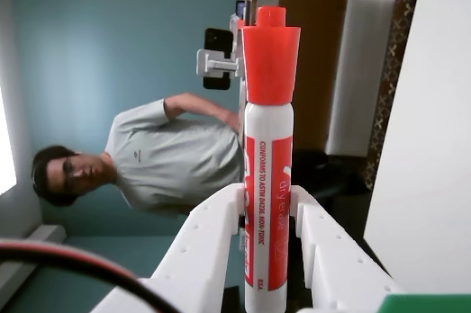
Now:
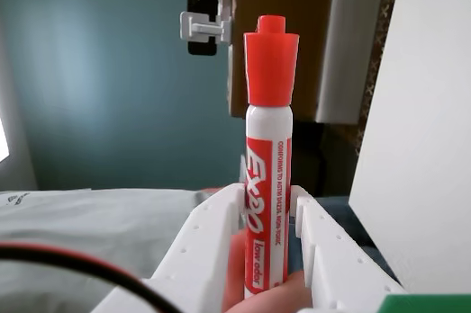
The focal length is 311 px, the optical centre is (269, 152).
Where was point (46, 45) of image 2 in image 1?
[60, 77]
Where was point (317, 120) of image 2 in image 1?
[327, 151]
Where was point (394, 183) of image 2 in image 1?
[413, 218]
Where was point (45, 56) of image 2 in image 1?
[59, 87]
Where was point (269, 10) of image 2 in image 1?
hidden
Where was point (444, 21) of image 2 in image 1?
[460, 64]
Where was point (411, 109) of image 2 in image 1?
[429, 145]
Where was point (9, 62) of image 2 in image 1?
[23, 92]
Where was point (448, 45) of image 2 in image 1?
[465, 86]
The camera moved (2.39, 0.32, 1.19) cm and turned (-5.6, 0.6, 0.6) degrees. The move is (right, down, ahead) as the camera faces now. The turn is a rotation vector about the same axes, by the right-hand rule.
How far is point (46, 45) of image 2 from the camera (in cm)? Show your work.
Same point in image 1: (60, 77)
Lens distortion: small
Corrected for the turn = (60, 77) rotated by (5.6, -0.6, -0.6) degrees = (48, 46)
Parallax in x = 48 - 46 = 2 px, too small to triangulate
Estimated depth: about 315.4 cm
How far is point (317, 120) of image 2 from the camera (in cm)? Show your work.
Same point in image 1: (327, 151)
Lens distortion: small
Corrected for the turn = (327, 151) rotated by (5.6, -0.6, -0.6) degrees = (324, 120)
Parallax in x = 324 - 317 = 7 px, too small to triangulate
Estimated depth: about 92.8 cm
